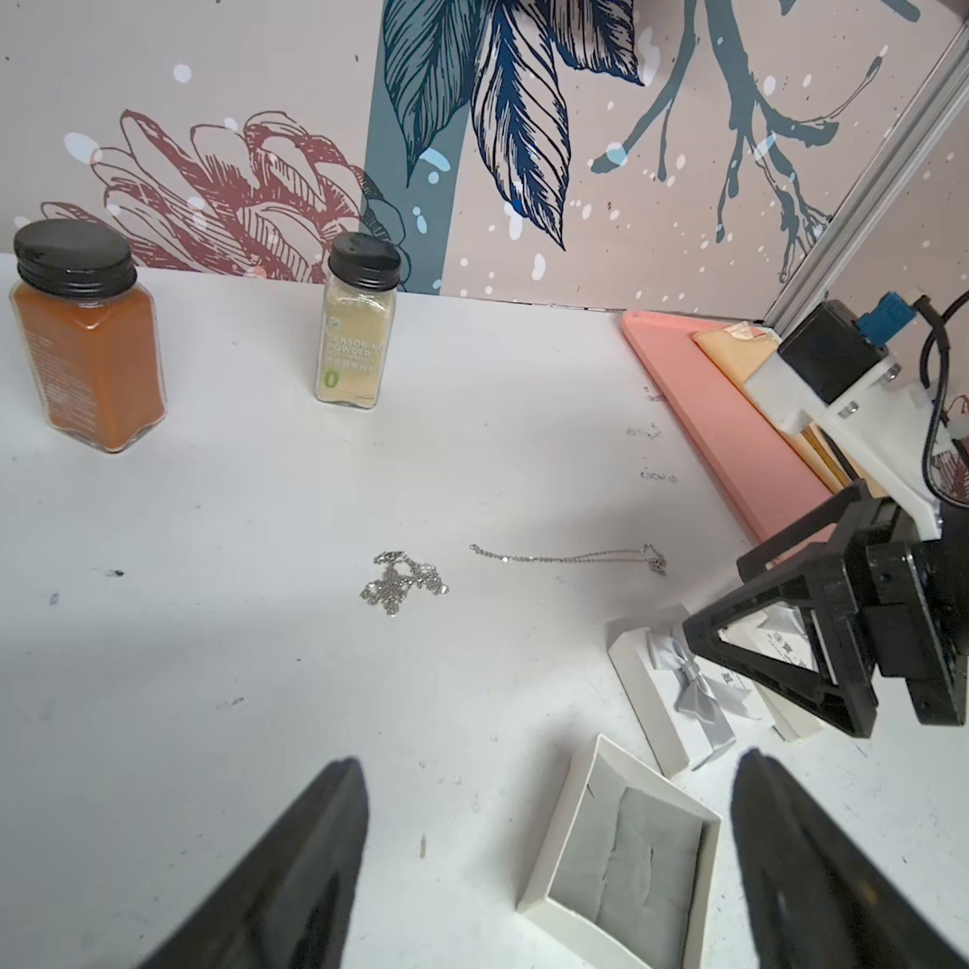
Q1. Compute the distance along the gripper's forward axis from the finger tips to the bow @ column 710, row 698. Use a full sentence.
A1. Measured along the approach axis, the fingertips are short of the bow @ column 710, row 698 by 16.0 cm.

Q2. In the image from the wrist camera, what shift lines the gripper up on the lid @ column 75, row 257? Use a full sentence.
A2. The sideways and vertical offset from the gripper's axis to the lid @ column 75, row 257 is 21.3 cm to the left and 5.9 cm up.

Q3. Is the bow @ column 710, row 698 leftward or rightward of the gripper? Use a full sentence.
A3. For alignment with the bow @ column 710, row 698, the direction of travel is right.

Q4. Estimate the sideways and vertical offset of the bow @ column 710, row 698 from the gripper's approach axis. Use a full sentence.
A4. The in-plane displacement from the gripper axis to the bow @ column 710, row 698 amounts to 9.2 cm to the right and 15.8 cm down.

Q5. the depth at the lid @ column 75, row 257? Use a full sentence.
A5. The lid @ column 75, row 257 is at a depth of 24.5 cm.

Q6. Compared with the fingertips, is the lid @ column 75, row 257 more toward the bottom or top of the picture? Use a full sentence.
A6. The lid @ column 75, row 257 is nearer the top of the picture than the fingertips.

